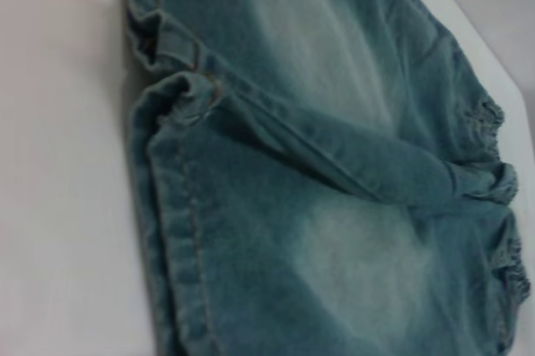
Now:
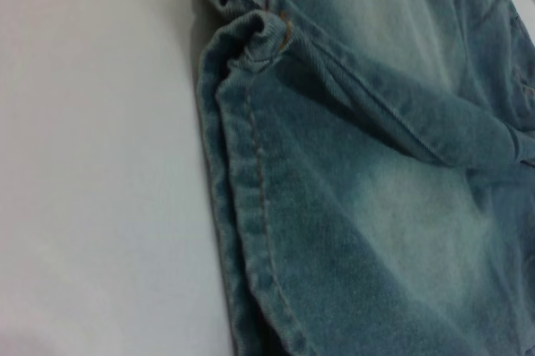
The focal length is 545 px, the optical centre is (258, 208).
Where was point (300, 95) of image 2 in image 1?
[236, 143]
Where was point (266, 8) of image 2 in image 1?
[194, 67]
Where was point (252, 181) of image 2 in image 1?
[185, 231]
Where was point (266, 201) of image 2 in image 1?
[199, 250]
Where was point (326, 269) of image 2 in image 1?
[262, 313]
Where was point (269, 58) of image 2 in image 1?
[199, 114]
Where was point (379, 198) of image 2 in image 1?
[318, 238]
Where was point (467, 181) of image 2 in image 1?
[408, 215]
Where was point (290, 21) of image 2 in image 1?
[218, 79]
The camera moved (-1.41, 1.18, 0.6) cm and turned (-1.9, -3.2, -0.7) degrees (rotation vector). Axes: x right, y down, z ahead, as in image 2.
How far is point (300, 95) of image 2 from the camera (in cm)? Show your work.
In image 1: (236, 143)
Lens distortion: small
Corrected for the turn = (236, 143) rotated by (1.9, 3.2, 0.7) degrees = (267, 125)
Shift in x = 267 − 300 = -33 px
Pixels from centre = 267 − 258 = 9 px
Depth = (focal length × move right − pixels from centre × move ahead) / shift = (545 × (-1.41) − 9 × 0.6) / (-33) = (-768.45 − 5.4) / (-33) = -773.85 / (-33) = 23.4 cm
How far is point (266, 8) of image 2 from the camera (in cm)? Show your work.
In image 1: (194, 67)
Lens distortion: small
Corrected for the turn = (194, 67) rotated by (1.9, 3.2, 0.7) degrees = (226, 48)
Shift in x = 226 − 266 = -40 px
Pixels from centre = 226 − 258 = -32 px
Depth = (focal length × move right − pixels from centre × move ahead) / shift = (545 × (-1.41) − (-32) × 0.6) / (-40) = (-768.45 − (-19.2)) / (-40) = -749.25 / (-40) = 18.7 cm
